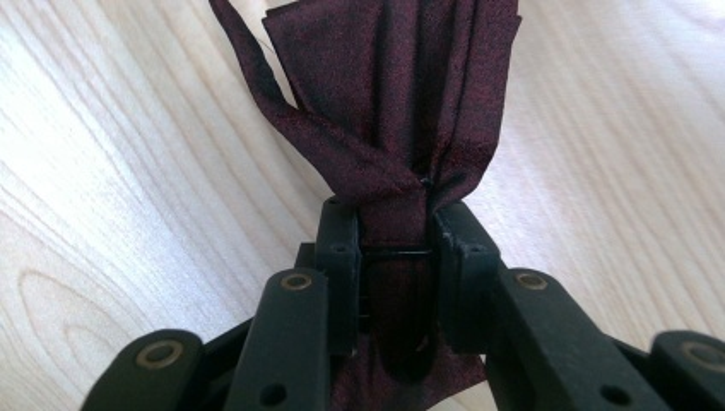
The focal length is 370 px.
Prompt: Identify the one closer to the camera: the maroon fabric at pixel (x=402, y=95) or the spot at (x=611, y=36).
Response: maroon fabric at pixel (x=402, y=95)

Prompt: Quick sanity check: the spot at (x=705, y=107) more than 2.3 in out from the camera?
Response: Yep.

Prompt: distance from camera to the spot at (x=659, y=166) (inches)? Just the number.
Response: 4.6

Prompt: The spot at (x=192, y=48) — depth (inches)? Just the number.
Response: 4.2

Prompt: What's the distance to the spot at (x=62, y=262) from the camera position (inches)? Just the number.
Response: 4.5

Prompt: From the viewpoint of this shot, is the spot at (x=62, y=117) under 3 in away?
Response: Nope.

